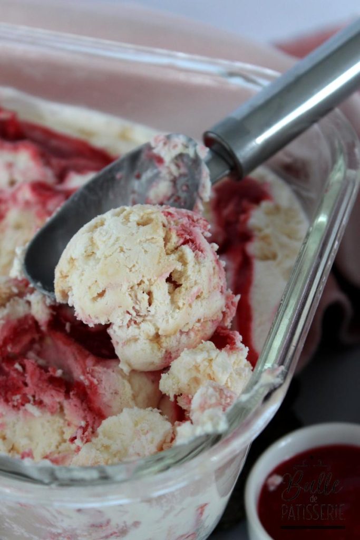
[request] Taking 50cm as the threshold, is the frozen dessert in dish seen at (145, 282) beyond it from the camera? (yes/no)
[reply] no
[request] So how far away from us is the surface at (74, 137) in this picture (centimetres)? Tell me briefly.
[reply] 41.2cm from the camera.
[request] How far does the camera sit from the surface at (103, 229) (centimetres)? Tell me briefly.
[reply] Estimated at 29.7cm.
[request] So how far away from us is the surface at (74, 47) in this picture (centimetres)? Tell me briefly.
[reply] Around 42.6cm.
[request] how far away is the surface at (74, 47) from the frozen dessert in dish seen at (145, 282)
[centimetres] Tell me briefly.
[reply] ~17.6cm
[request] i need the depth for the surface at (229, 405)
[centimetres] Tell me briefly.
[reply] Approximately 26.9cm.
